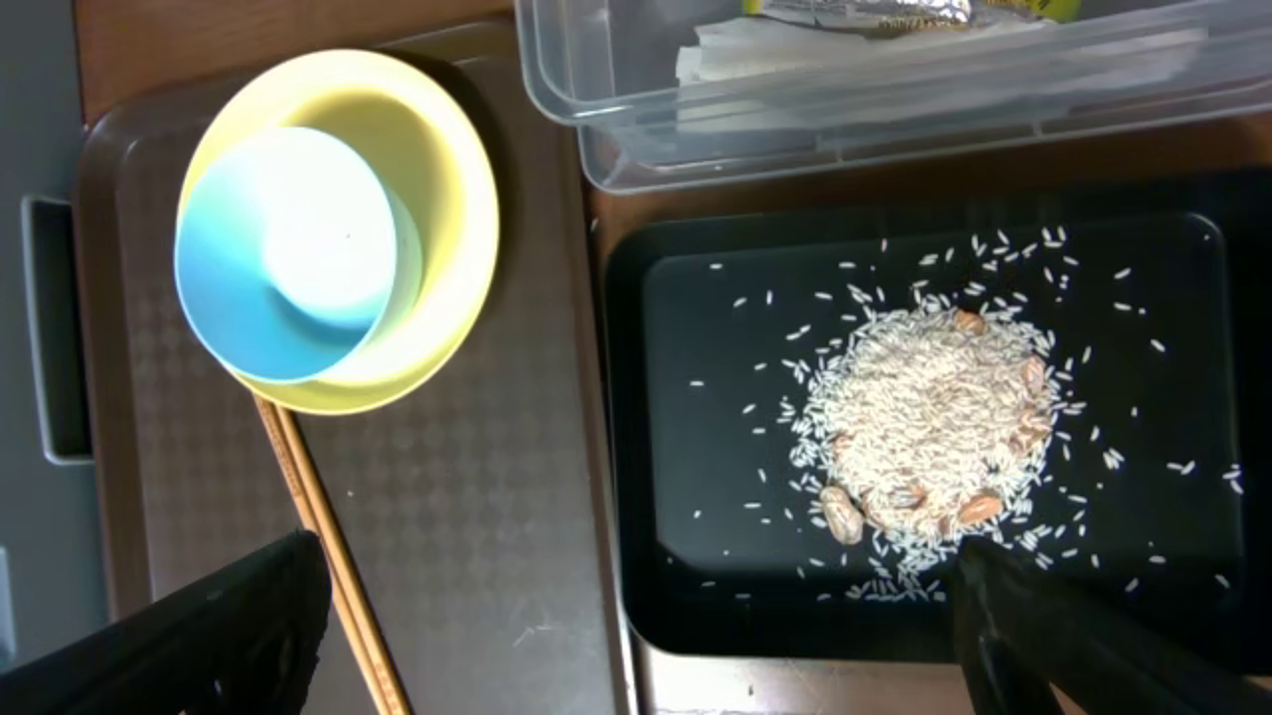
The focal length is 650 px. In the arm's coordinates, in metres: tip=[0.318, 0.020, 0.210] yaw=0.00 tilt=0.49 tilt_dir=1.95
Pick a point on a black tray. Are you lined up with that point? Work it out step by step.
Black tray: pixel (1181, 229)
Where the gripper would land: (721, 437)
Gap right in the picture ≈ 0.193 m
Gap up in the picture ≈ 0.092 m
Picture right, in the arm's axes = (cos(yaw), sin(yaw)) = (cos(0.00), sin(0.00)) = (1.000, 0.000)
Picture up, in the arm's axes = (-sin(yaw), cos(yaw)) = (0.000, 1.000)
Move = gap right * picture right + gap up * picture up = 0.193 * (1.000, 0.000) + 0.092 * (0.000, 1.000) = (0.193, 0.092) m
Goal = tip + move = (0.318, 0.020) + (0.193, 0.092) = (0.511, 0.112) m
Distance to move = sqrt(0.193^2 + 0.092^2) = 0.214 m
Lined up (within 0.02 m)? 0.214 >= 0.02, so no
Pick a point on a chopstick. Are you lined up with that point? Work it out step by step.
Chopstick: pixel (307, 489)
Where the gripper would land: (721, 437)
Gap right in the picture ≈ -0.223 m
Gap up in the picture ≈ -0.034 m
Picture right, in the arm's axes = (cos(yaw), sin(yaw)) = (cos(0.00), sin(0.00)) = (1.000, 0.000)
Picture up, in the arm's axes = (-sin(yaw), cos(yaw)) = (0.000, 1.000)
Move = gap right * picture right + gap up * picture up = -0.223 * (1.000, 0.000) + (-0.034) * (0.000, 1.000) = (-0.223, -0.034) m
Goal = tip + move = (0.318, 0.020) + (-0.223, -0.034) = (0.095, -0.014) m
Distance to move = sqrt((-0.223)^2 + (-0.034)^2) = 0.226 m
Lined up (within 0.02 m)? 0.226 >= 0.02, so no
